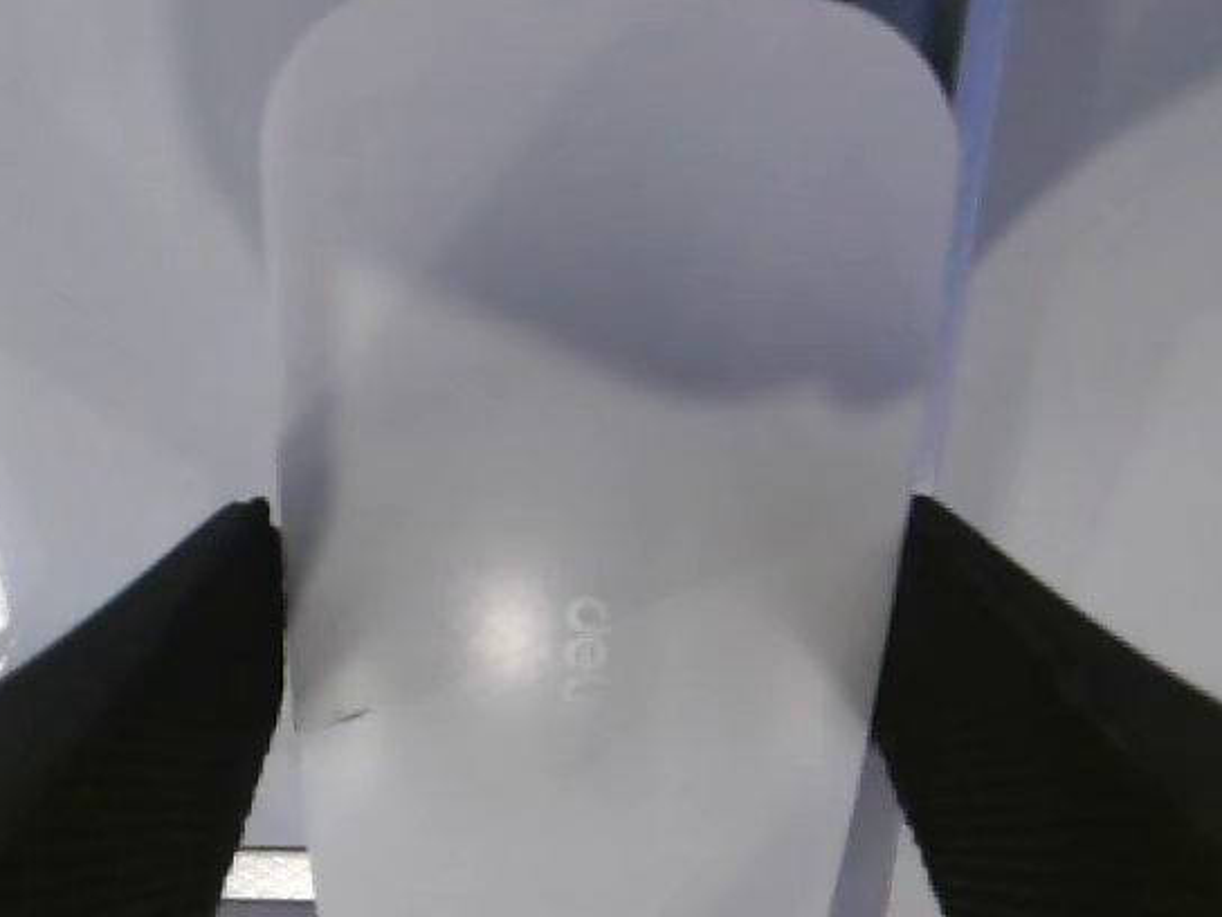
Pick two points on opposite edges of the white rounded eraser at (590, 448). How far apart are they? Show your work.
True span: about 6.0 cm
Edges: (284, 448), (917, 448)
Span in pixels = 917 - 284 = 633 px
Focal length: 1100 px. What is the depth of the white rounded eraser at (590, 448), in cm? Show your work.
Depth = focal length * true span / span in pixels = 1100 * 6.0 / 633 = 10.4 cm
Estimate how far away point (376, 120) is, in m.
0.094
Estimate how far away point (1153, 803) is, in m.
0.066
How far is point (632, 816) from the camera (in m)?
0.121
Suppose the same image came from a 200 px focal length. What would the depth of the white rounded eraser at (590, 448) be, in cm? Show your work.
Depth = focal length * true span / span in pixels = 200 * 6.0 / 633 = 1.9 cm
